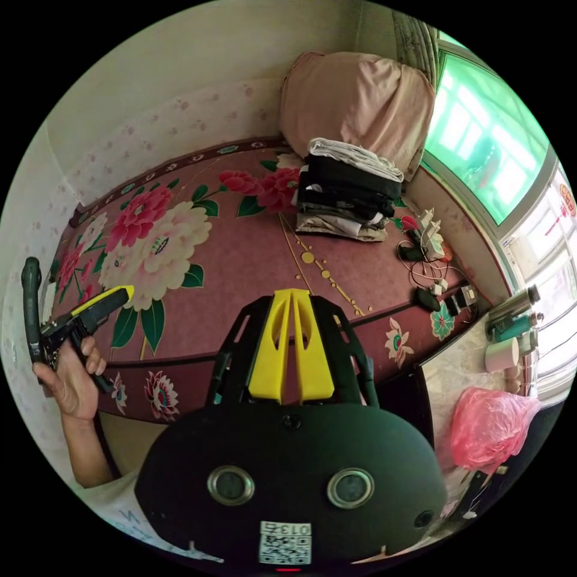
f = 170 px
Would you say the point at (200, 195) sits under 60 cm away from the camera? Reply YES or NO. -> NO
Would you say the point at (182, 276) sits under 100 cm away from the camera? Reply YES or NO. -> YES
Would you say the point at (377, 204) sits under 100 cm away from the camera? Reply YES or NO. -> YES
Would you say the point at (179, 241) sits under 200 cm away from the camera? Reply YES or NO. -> YES
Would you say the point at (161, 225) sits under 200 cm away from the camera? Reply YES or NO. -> YES
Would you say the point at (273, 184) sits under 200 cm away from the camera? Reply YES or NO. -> YES
